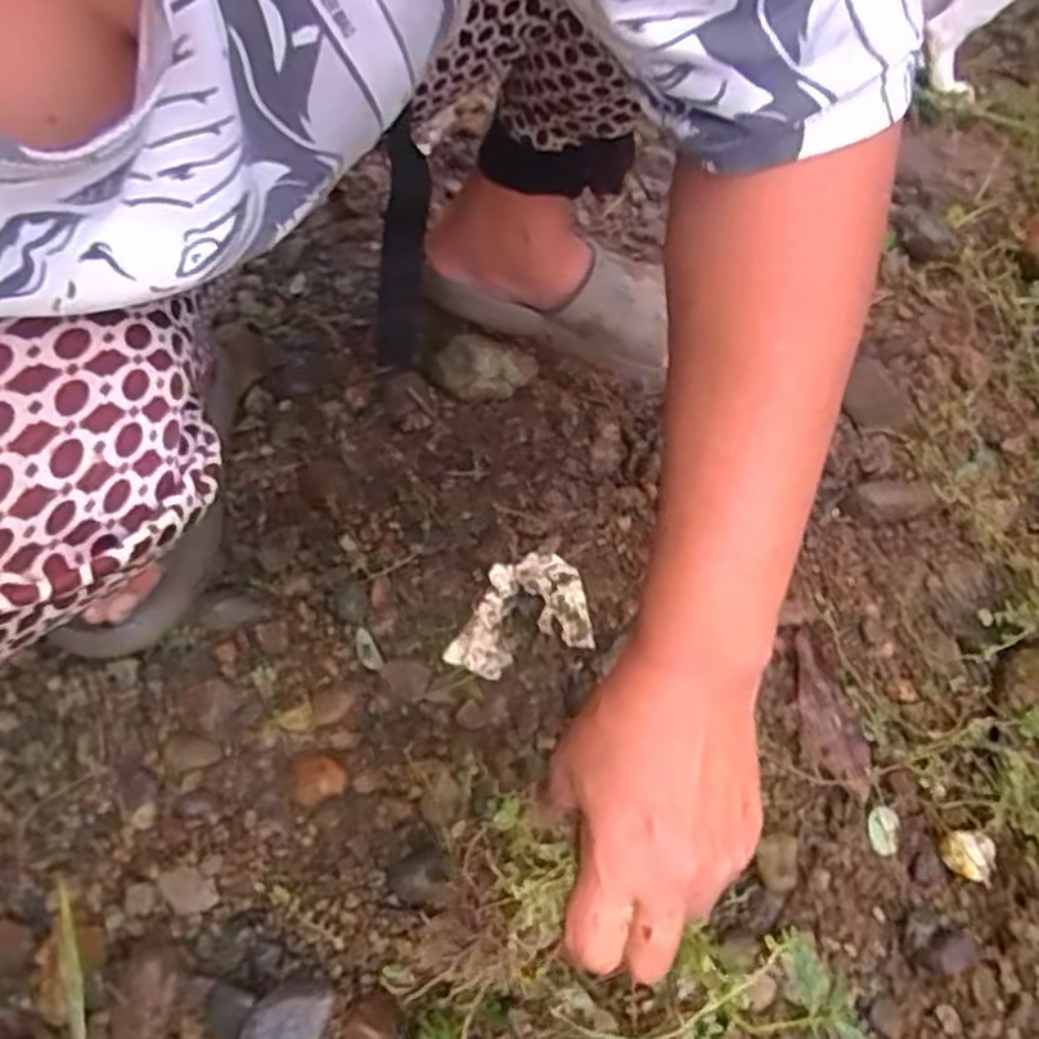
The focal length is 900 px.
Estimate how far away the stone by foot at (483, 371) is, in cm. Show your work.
Edge pixels: (434, 354), (525, 386)
Real span ≈ 7.0 cm
Span in the image = √((525 − 434)² + (386 − 354)²) = 96 px
Distance from the camera = focal length × real span ÷ span in the image = 900 × 7.0 ÷ 96 = 65.6 cm
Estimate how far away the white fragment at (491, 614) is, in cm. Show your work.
Edge pixels: (442, 655), (588, 606)
Real span ≈ 9.5 cm
Span in the image = √((588 − 442)² + (655 − 606)²) = 154 px
Distance from the camera = focal length × real span ÷ span in the image = 900 × 9.5 ÷ 154 = 55.5 cm
